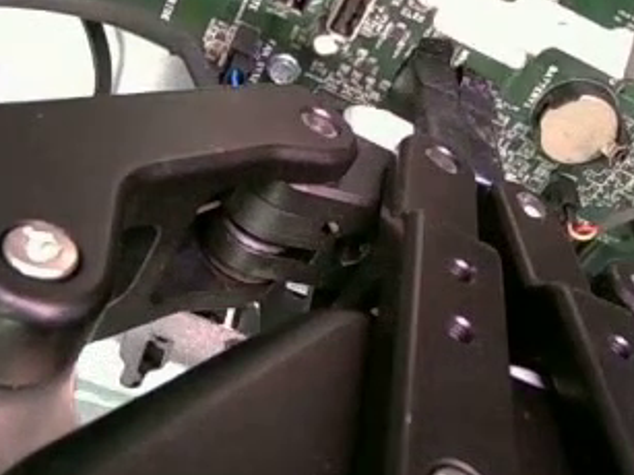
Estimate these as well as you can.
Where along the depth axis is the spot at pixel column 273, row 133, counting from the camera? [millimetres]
106
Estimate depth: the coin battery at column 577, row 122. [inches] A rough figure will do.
8
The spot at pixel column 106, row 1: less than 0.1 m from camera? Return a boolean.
false
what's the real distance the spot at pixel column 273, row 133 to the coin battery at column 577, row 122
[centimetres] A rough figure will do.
11
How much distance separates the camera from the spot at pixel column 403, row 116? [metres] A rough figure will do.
0.15
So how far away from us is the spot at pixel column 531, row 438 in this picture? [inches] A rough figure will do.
3
